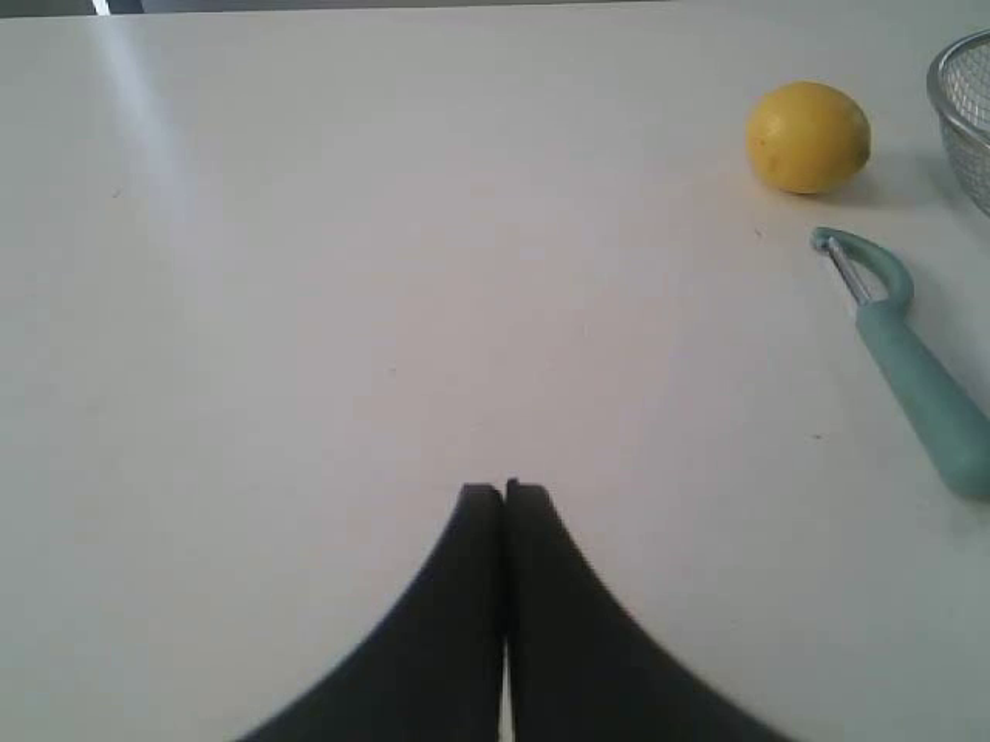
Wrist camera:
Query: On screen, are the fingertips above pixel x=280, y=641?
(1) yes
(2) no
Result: (1)
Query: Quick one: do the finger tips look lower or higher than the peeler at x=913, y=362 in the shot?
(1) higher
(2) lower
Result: (2)
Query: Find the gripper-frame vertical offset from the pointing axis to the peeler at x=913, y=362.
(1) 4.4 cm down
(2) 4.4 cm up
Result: (1)
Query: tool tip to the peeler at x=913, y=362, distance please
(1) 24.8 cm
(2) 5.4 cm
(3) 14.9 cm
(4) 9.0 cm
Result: (1)
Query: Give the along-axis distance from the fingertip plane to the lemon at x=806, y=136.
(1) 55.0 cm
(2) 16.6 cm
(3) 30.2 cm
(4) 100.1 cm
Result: (3)
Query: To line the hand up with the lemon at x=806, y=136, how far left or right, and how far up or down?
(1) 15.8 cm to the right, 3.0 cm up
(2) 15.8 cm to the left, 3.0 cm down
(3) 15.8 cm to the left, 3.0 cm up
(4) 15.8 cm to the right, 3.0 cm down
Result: (1)
